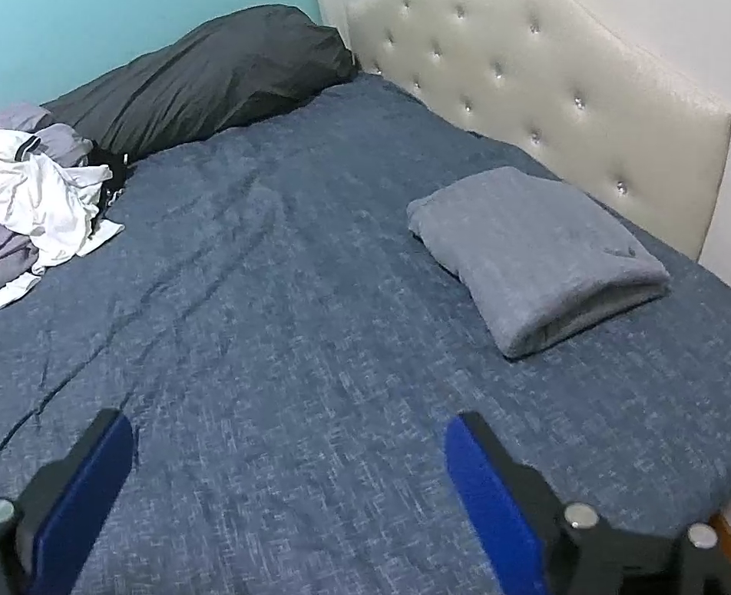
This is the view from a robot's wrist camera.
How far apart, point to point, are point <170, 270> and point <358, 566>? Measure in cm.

53.9 cm

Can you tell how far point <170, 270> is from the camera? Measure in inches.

27.4 in

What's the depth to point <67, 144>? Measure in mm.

858 mm

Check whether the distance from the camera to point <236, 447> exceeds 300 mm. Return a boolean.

true

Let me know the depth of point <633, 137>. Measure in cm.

55.6 cm

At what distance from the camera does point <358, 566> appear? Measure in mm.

335 mm

